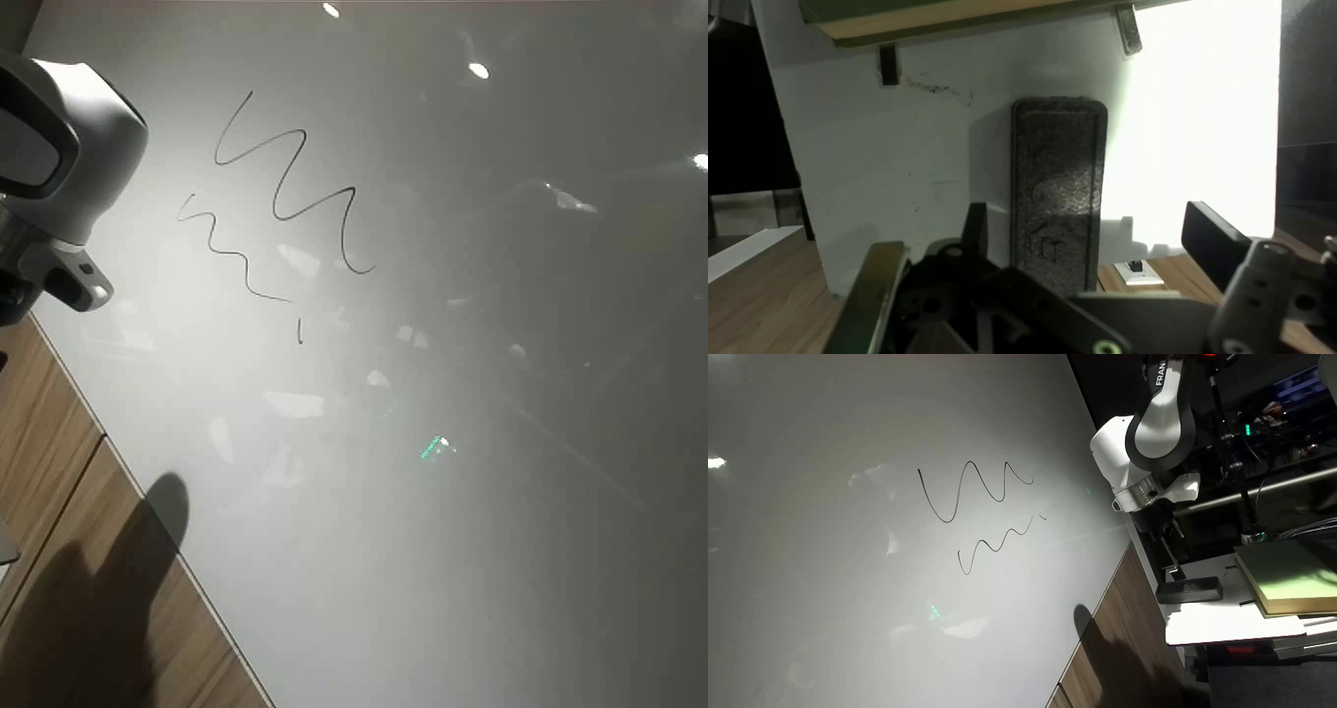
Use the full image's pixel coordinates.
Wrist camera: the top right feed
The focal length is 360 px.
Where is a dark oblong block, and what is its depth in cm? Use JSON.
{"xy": [1058, 186], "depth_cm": 22.2}
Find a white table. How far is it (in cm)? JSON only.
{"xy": [928, 143], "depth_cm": 22.6}
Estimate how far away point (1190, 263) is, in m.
0.887
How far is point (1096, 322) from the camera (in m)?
0.075
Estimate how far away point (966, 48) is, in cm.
21.5
